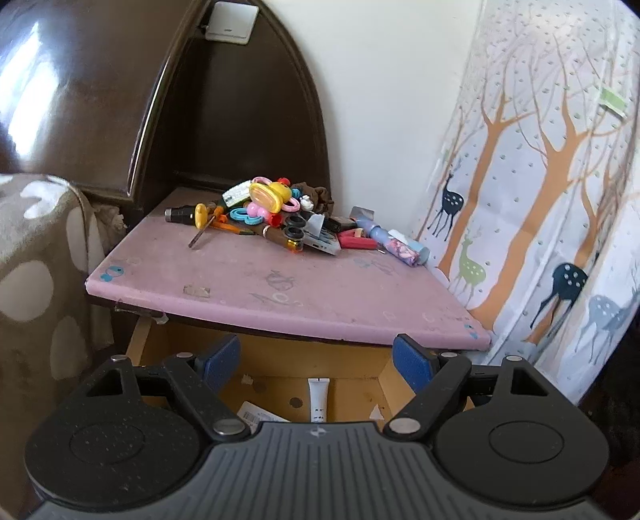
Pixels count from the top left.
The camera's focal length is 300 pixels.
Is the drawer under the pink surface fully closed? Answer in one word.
No
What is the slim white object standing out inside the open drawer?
It is a small white squeeze tube.
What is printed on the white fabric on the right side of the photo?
Deer and bare trees
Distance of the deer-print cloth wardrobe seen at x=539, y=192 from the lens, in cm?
31.1 centimetres
